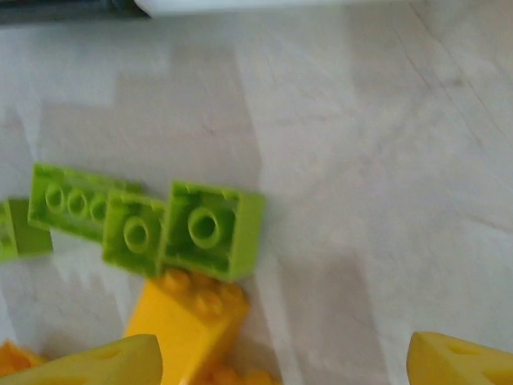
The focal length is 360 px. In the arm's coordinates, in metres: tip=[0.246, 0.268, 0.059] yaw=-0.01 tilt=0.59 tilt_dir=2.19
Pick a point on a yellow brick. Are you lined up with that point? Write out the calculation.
Yellow brick: at (187, 312)
Spot straight below the gripper: (328, 309)
Offset right in the image ≈ -0.043 m
Offset up in the image ≈ 0.003 m
Image right, in the arm's axes = (cos(yaw), sin(yaw)) = (cos(-0.01), sin(-0.01)) = (1.000, -0.010)
Image up, in the arm's axes = (-sin(yaw), cos(yaw)) = (0.010, 1.000)
Move = offset right · image right + offset up · image up = -0.043 · (1.000, -0.010) + 0.003 · (0.010, 1.000) = (-0.043, 0.003) m
Target = tip + move = (0.246, 0.268) + (-0.043, 0.003) = (0.203, 0.271) m
Distance to move = √((-0.043)² + 0.003²) = 0.043 m
Lined up (within 0.02 m)? 0.043 ≥ 0.02, so no
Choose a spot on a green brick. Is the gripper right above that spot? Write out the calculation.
Green brick: at (214, 226)
Spot straight below the gripper: (328, 309)
Offset right in the image ≈ -0.039 m
Offset up in the image ≈ 0.033 m
Image right, in the arm's axes = (cos(yaw), sin(yaw)) = (cos(-0.01), sin(-0.01)) = (1.000, -0.010)
Image up, in the arm's axes = (-sin(yaw), cos(yaw)) = (0.010, 1.000)
Move = offset right · image right + offset up · image up = -0.039 · (1.000, -0.010) + 0.033 · (0.010, 1.000) = (-0.039, 0.033) m
Target = tip + move = (0.246, 0.268) + (-0.039, 0.033) = (0.207, 0.301) m
Distance to move = √((-0.039)² + 0.033²) = 0.051 m
Lined up (within 0.02 m)? 0.051 ≥ 0.02, so no
